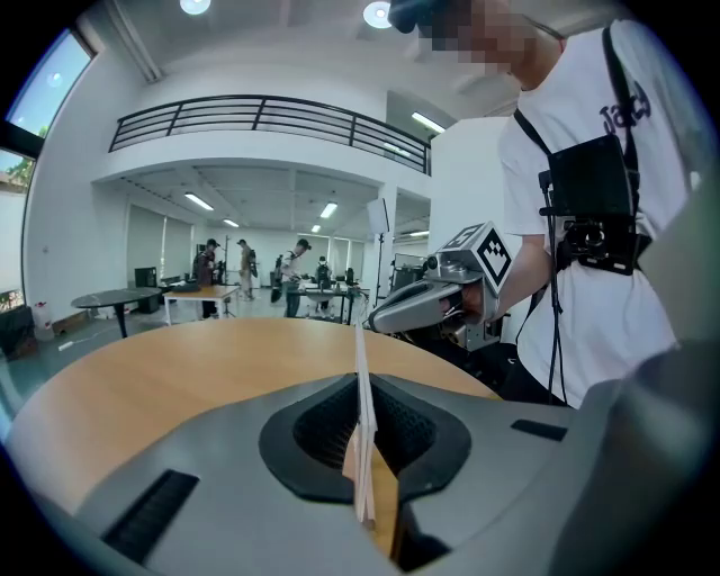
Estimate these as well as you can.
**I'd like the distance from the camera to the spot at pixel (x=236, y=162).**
1.59 m.

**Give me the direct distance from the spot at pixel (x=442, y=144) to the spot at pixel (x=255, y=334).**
3.58 m.

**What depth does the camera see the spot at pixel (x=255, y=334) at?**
0.46 m.

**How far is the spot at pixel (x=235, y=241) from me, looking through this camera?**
4.31 m.

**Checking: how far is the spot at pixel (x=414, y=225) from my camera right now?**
4.22 m.

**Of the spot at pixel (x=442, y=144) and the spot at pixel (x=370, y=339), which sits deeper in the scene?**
The spot at pixel (x=442, y=144).

